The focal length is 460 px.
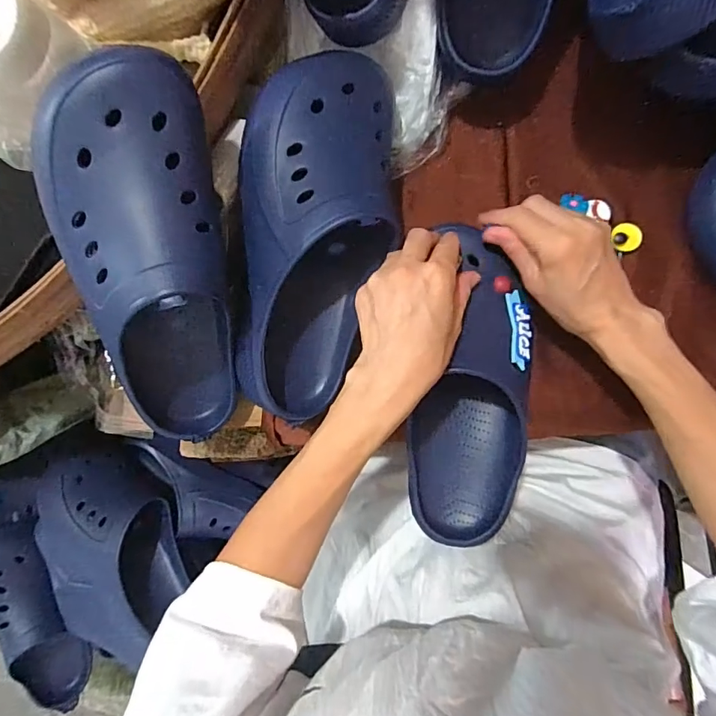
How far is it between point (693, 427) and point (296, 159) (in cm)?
34.5

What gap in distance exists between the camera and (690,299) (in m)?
0.41

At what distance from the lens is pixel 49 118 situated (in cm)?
28.3

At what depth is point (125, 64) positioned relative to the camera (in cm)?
27.7

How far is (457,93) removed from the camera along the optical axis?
0.42 m

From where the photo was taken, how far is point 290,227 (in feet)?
1.10

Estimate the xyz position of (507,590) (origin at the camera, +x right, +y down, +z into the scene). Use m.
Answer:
(0.125, 0.196, 0.401)

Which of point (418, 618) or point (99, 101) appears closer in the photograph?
point (99, 101)

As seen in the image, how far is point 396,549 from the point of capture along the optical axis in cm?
45.4

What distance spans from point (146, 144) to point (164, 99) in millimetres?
30

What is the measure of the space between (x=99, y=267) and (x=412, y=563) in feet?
1.17

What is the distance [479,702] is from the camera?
0.28 metres

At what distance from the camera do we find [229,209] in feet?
1.24

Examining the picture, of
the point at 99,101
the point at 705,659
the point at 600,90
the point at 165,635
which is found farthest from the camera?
the point at 600,90

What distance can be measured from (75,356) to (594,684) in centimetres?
51.1

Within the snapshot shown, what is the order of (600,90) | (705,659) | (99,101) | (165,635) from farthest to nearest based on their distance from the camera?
(600,90) → (705,659) → (165,635) → (99,101)

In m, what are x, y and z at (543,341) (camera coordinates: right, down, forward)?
(0.166, -0.015, 0.422)

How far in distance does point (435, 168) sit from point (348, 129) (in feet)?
0.39

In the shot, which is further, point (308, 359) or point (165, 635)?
point (308, 359)

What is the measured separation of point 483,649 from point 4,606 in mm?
618

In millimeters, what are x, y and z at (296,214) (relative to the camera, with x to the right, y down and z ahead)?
(-46, -106, 338)

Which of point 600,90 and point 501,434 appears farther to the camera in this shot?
point 600,90

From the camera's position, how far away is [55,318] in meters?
0.39
